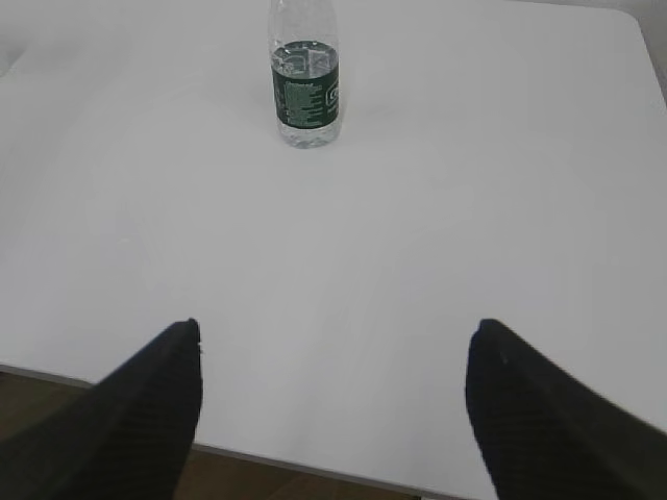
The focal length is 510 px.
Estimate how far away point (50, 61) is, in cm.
56.9
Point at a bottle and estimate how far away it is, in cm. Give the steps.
Location: (305, 78)
Endpoints: (272, 75), (339, 72)
Span in the image = √((339 - 272)² + (75 - 72)²) = 67 px
Physical span ≈ 5.7 cm
Depth = focal length · physical span / span in the image = 510 · 5.7 / 67 = 43.4 cm
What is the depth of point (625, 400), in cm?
33.7
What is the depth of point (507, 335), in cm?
10.5
